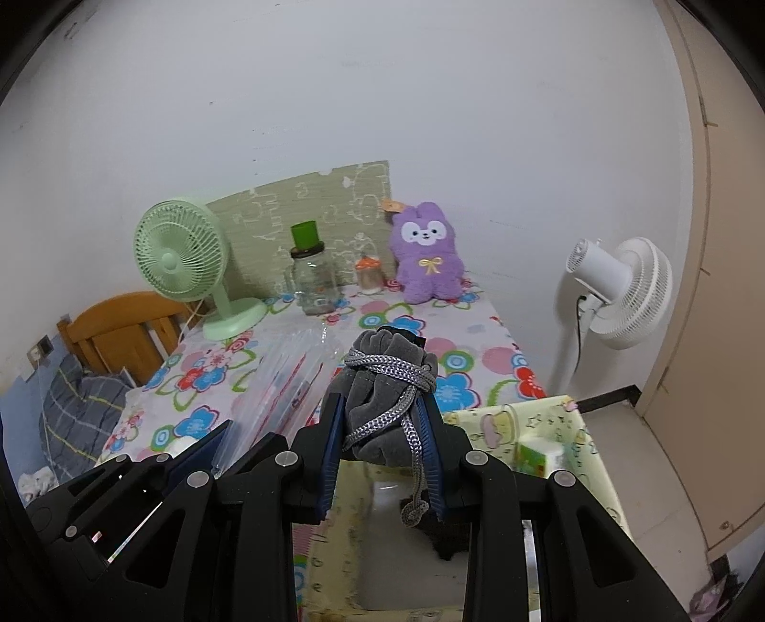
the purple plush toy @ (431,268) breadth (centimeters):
12.2
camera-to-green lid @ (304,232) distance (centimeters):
53.5
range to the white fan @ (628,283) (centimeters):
49.5
